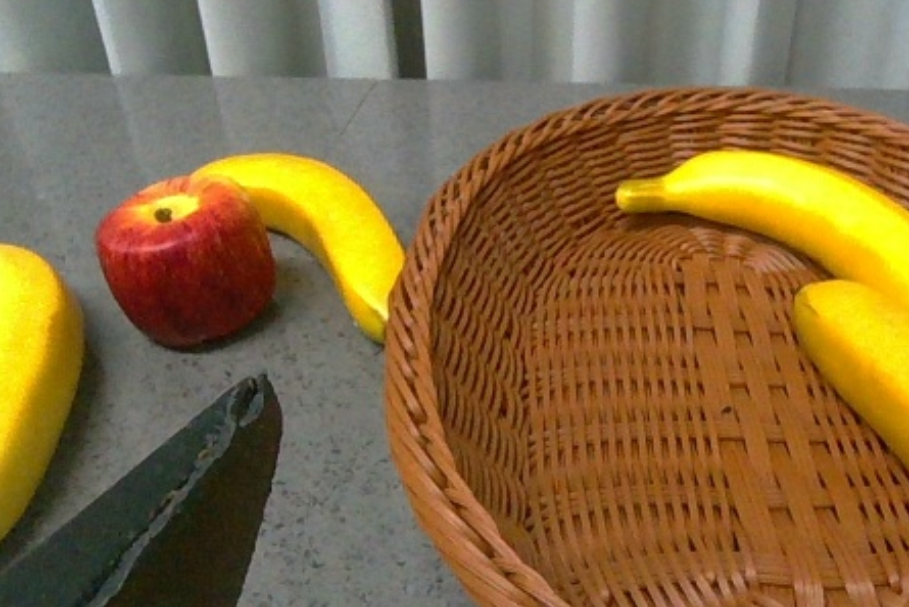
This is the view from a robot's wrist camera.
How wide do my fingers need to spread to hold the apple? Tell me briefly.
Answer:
roughly 6.5 cm
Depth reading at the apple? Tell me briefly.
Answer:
32.2 cm, roughly.
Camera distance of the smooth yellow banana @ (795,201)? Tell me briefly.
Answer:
Roughly 36.5 cm.
